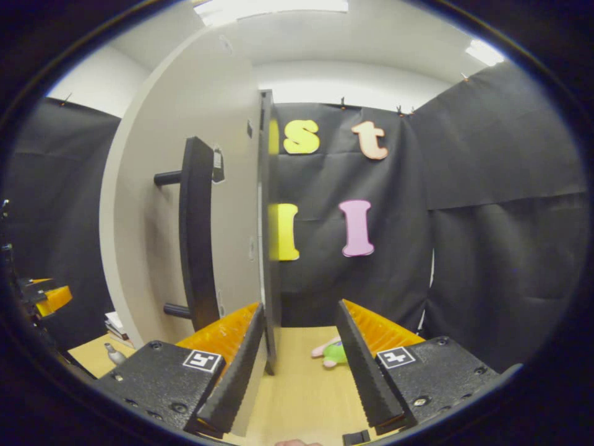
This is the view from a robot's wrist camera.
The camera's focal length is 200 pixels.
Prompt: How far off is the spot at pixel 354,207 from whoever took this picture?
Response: Around 44.4 inches

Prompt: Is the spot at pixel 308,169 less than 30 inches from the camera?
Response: No

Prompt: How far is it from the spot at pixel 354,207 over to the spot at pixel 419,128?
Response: Around 33.8 inches

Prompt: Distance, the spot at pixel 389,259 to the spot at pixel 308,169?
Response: Around 31.2 inches

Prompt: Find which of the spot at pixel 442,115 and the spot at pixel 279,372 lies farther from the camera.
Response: The spot at pixel 442,115

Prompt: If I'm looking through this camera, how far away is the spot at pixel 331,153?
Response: Around 46.9 inches

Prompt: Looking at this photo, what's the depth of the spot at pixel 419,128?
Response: Around 42.5 inches

